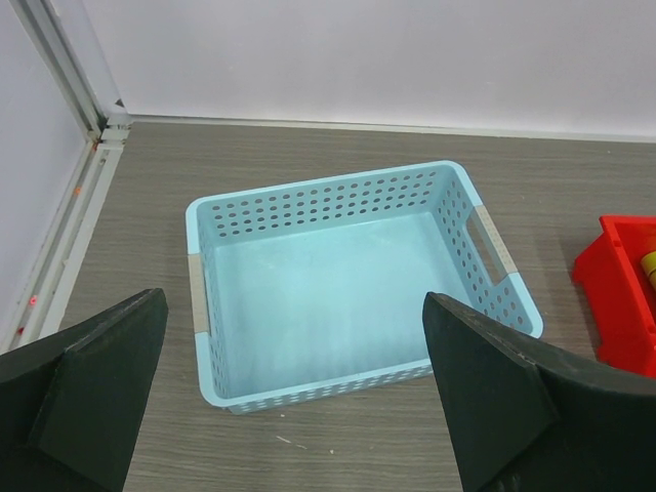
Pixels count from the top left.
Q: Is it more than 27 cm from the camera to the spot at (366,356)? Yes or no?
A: Yes
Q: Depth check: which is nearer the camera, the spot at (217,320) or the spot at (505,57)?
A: spot at (217,320)
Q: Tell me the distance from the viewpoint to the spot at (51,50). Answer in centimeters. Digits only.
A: 53
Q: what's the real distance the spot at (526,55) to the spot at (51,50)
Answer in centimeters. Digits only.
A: 59
